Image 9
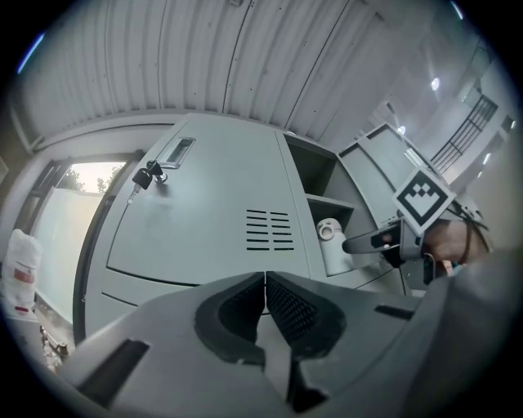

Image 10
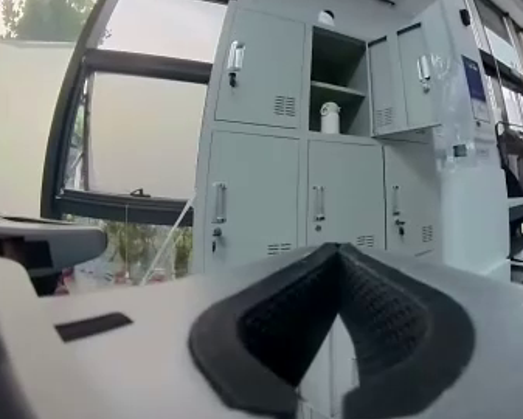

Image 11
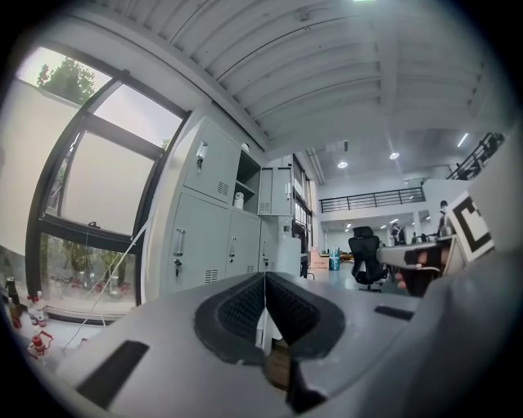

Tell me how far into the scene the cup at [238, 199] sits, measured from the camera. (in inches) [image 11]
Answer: 32
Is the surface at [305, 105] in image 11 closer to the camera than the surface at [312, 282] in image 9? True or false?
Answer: False
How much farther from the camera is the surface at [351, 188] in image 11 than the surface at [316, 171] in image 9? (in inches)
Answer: 195
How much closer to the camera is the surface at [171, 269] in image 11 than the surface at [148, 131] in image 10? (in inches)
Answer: 38
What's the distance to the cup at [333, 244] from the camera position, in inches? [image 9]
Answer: 10
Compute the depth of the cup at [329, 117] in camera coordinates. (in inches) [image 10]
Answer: 29
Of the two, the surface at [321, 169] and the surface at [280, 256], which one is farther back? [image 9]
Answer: surface at [321, 169]
